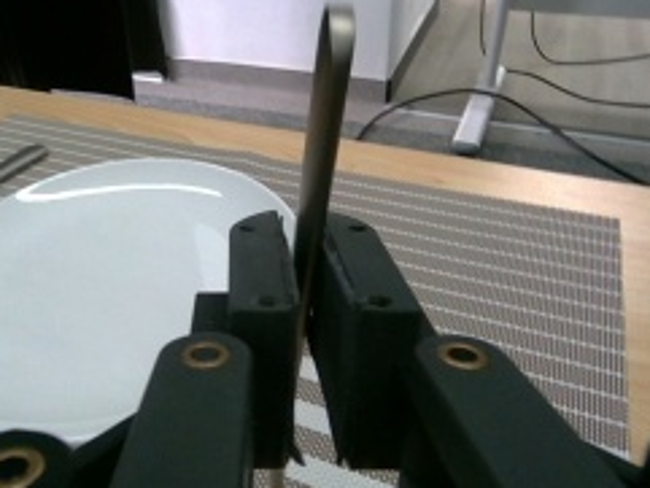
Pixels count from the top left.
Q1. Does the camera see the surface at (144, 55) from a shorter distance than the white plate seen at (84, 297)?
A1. Nope

